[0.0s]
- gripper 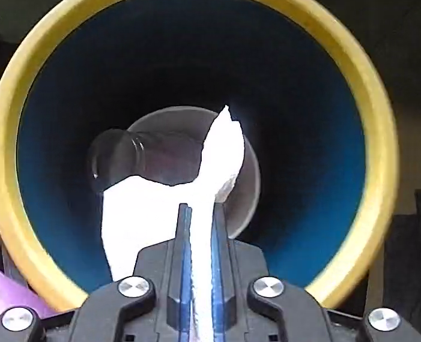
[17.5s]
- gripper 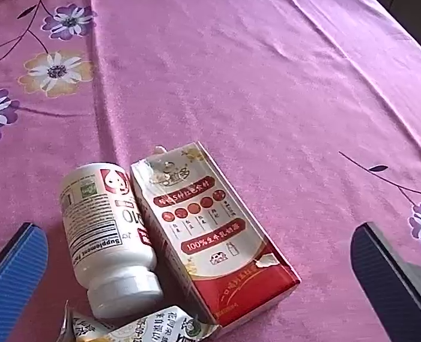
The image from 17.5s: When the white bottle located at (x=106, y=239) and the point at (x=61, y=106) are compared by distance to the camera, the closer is the white bottle located at (x=106, y=239).
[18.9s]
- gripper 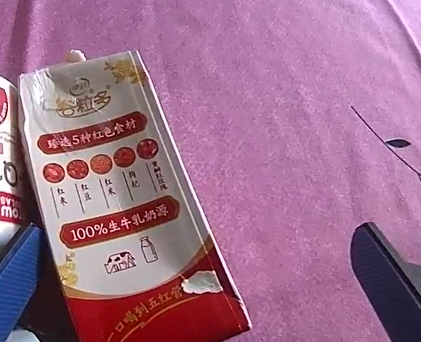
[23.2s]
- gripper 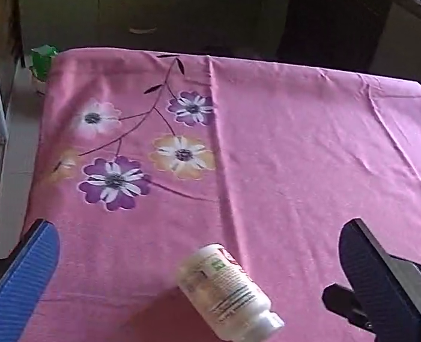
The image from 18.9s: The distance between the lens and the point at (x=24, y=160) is 12.0 cm.
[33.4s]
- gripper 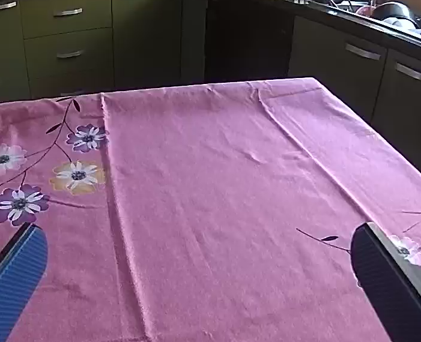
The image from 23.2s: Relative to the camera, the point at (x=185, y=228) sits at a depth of 34.2 cm.
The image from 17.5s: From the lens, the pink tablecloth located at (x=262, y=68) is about 35.7 cm away.
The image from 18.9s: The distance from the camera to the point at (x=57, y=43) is 17.2 cm.
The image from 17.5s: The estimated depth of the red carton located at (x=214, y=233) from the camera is 20.9 cm.
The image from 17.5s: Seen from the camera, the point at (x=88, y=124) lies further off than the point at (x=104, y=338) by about 12.9 cm.
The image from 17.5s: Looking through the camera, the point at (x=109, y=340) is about 15.4 cm away.
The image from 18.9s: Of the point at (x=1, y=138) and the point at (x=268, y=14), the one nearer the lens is the point at (x=1, y=138).
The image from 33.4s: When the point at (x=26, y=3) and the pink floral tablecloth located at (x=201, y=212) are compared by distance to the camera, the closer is the pink floral tablecloth located at (x=201, y=212).
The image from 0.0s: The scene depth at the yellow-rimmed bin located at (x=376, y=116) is 20.2 cm.
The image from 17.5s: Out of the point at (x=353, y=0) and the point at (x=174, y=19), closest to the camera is the point at (x=174, y=19).
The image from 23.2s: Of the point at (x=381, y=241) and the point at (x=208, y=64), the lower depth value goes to the point at (x=381, y=241).
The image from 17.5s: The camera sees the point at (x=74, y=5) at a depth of 38.4 cm.
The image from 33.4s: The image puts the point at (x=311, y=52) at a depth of 118.5 cm.
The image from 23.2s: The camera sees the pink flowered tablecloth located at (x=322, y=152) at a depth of 45.2 cm.
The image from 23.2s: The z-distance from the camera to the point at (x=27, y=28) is 155.4 cm.
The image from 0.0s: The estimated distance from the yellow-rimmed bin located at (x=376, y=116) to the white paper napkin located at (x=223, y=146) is 11.0 cm.
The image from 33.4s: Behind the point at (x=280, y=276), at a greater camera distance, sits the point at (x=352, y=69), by 71.6 cm.
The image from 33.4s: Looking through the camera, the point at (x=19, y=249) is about 9.5 cm away.
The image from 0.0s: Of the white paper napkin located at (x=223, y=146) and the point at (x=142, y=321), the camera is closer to the point at (x=142, y=321).
